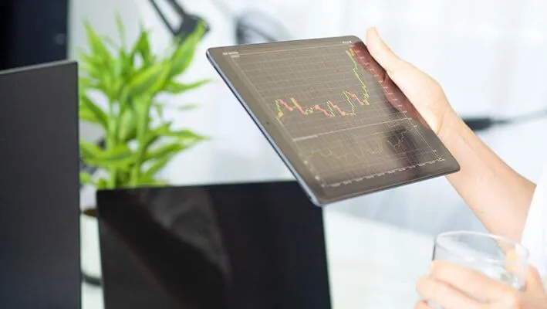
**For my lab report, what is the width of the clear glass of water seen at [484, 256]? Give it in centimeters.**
8.3 centimeters.

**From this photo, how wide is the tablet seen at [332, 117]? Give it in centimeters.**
14.0 centimeters.

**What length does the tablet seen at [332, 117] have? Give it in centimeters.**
25.2 centimeters.

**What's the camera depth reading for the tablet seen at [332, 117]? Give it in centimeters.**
113.7 centimeters.

